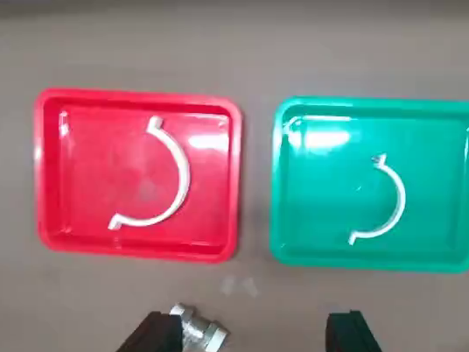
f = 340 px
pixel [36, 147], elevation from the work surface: 0.017 m
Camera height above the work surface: 0.556 m
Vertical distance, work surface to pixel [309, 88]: 0.000 m
